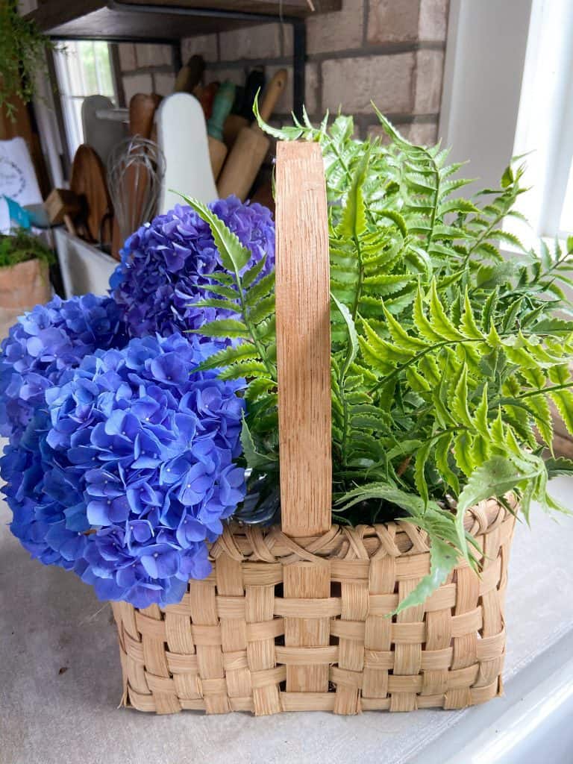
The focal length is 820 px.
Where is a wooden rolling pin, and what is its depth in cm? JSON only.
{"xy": [251, 147], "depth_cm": 122.4}
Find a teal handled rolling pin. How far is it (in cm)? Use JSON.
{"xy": [218, 126], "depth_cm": 126.5}
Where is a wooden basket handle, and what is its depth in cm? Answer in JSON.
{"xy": [303, 341], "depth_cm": 58.1}
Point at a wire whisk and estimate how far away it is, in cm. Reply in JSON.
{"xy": [134, 182], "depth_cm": 128.2}
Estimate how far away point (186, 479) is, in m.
0.607
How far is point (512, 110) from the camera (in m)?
0.984
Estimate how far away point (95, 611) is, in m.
0.772
